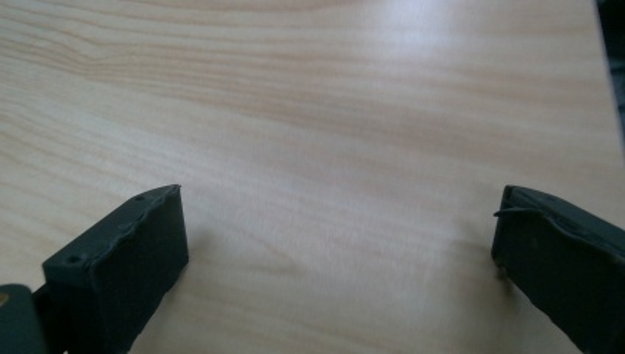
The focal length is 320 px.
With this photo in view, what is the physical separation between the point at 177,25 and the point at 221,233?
0.333ft

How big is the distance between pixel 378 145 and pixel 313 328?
0.064m

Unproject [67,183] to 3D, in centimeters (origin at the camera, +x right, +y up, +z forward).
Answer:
(-8.2, -0.2, 10.7)

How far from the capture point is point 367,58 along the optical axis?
5.28 inches

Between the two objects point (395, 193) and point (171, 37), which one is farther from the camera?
point (171, 37)

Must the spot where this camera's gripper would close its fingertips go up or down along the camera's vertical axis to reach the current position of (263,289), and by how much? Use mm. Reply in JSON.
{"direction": "down", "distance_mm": 26}

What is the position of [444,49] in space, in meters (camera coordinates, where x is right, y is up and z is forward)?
(0.057, 0.055, 0.137)

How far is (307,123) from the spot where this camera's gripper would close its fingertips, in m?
0.029

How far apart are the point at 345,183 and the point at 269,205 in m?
0.026

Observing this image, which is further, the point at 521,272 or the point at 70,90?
the point at 70,90

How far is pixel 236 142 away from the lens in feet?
0.376

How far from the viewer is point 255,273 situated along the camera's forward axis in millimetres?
94

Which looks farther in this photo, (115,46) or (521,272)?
(115,46)

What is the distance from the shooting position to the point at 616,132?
118mm

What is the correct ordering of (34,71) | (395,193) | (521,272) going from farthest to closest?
(34,71), (395,193), (521,272)

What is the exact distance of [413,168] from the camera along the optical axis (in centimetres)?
11.0

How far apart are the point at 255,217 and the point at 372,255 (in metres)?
0.038

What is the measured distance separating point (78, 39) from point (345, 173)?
131 millimetres

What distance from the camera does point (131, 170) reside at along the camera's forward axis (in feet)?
0.358

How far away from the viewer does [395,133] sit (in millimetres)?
117

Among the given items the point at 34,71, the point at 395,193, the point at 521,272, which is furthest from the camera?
the point at 34,71

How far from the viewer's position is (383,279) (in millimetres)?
93

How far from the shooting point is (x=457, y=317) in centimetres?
8.9

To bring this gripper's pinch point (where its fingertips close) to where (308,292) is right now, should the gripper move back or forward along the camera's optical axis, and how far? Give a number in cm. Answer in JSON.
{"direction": "back", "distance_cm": 2.1}

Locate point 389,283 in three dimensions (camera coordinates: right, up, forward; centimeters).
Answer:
(2.3, -3.1, 9.3)

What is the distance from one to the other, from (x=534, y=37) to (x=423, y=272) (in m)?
0.120

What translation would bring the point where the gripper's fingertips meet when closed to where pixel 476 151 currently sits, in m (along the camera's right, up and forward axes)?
(0.050, 0.016, 0.001)
